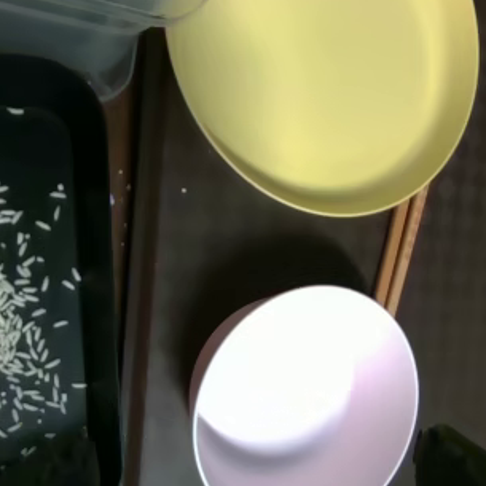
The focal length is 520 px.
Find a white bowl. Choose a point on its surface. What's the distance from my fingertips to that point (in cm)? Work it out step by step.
Where the fingertips would meet: at (247, 453), depth ≈ 9.5 cm
White bowl: at (306, 378), depth ≈ 28.5 cm
Forward = object depth − fingertip depth = 28.5 − 9.5 = 19.0 cm
Right of the fingertips ≈ 3.1 cm
Down from the fingertips ≈ 2.6 cm
Distance = √(forward² + right² + down²) = √(19.0² + 3.1² + 2.6²) = 19.4 cm
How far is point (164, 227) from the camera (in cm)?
25.2
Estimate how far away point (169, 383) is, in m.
0.259
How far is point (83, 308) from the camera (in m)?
0.239
